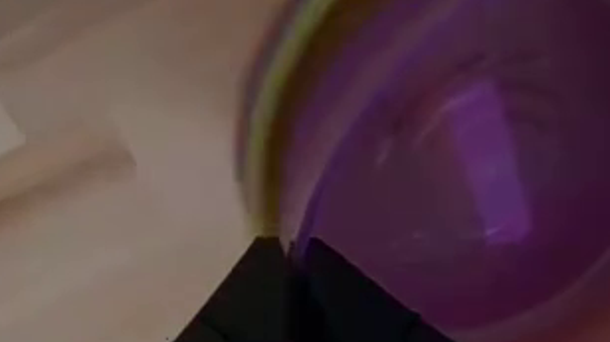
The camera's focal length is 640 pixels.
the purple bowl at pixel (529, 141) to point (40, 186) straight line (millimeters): 146
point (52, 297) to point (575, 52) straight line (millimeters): 176
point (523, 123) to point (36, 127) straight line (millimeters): 142
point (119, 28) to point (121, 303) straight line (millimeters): 95
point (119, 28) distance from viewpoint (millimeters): 191
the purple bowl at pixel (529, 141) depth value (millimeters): 164
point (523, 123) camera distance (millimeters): 163
